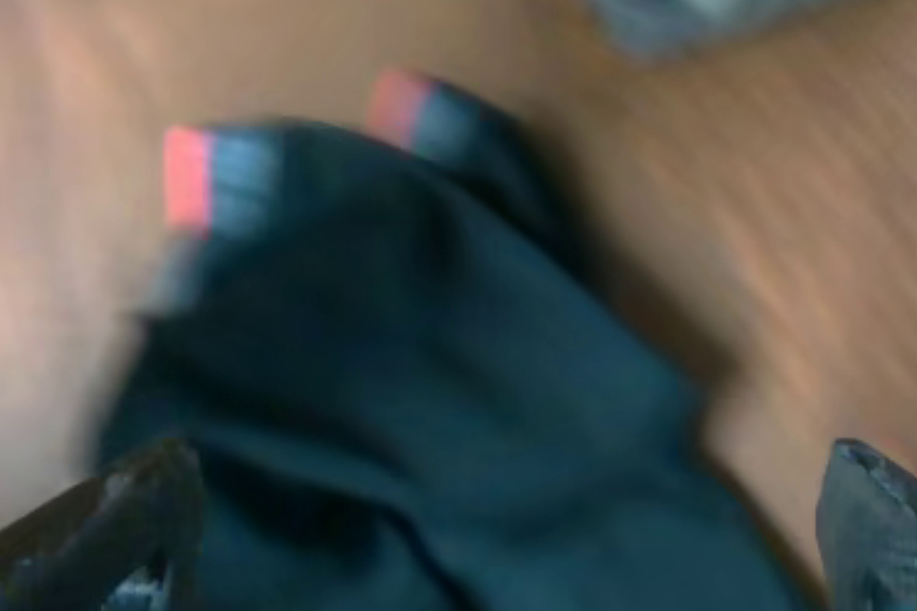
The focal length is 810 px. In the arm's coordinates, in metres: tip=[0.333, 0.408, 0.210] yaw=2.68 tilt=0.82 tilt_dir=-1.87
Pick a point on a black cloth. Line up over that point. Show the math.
Black cloth: pixel (396, 411)
Where the gripper would land: (608, 517)
Error right in the image ≈ -0.066 m
Error up in the image ≈ 0.031 m
Image right, in the arm's axes = (cos(yaw), sin(yaw)) = (cos(2.68), sin(2.68)) = (-0.895, 0.445)
Image up, in the arm's axes = (-sin(yaw), cos(yaw)) = (-0.445, -0.895)
Move = error right * image right + error up * image up = -0.066 * (-0.895, 0.445) + 0.031 * (-0.445, -0.895) = (0.045, -0.057) m
New position = tip + move = (0.333, 0.408) + (0.045, -0.057) = (0.378, 0.351) m
Distance to move = sqrt(0.045^2 + (-0.057)^2) = 0.073 m
Lined up already (within 0.02 m)? 0.073 >= 0.02, so no
